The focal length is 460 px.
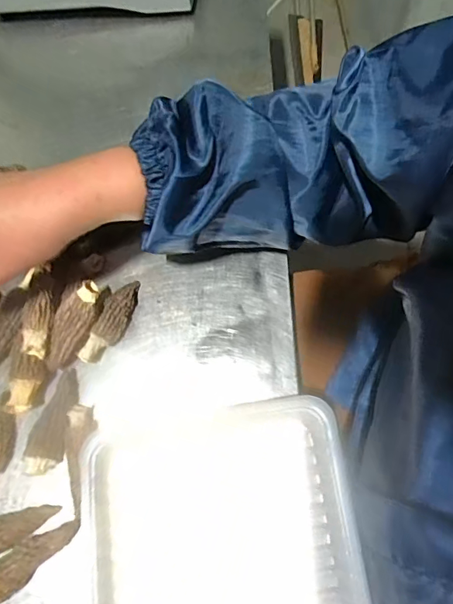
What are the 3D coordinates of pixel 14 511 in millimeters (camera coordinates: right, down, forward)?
(-170, 168, 401)

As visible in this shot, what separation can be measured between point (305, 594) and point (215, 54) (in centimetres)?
53.1

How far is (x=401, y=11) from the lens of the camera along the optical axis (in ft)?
3.608

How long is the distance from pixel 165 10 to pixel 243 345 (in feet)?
1.270

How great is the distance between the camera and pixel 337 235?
371 millimetres

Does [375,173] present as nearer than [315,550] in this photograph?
Yes

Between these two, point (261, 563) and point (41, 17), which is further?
point (41, 17)

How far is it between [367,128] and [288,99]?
0.063 meters

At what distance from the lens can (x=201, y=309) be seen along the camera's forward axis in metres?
0.434

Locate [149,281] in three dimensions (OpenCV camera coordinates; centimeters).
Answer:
(-7.2, -2.1, 44.6)

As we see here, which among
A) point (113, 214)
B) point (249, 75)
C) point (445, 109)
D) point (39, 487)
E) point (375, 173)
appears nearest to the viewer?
point (445, 109)

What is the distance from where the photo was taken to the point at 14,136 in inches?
24.81

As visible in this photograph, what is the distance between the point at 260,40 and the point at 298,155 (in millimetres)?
275

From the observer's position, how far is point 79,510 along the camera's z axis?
378 millimetres

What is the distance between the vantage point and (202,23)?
0.524 m

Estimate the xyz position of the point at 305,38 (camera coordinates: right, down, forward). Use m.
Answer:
(0.223, -0.739, 1.238)

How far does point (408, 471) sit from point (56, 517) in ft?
0.966

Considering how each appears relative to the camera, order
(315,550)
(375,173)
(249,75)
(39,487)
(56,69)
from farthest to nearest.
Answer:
(56,69)
(249,75)
(39,487)
(315,550)
(375,173)

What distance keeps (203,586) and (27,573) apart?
0.133 metres

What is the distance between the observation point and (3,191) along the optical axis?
311 millimetres

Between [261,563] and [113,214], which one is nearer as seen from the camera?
[113,214]

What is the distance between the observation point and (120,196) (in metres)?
0.315

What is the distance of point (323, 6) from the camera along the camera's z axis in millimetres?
1274
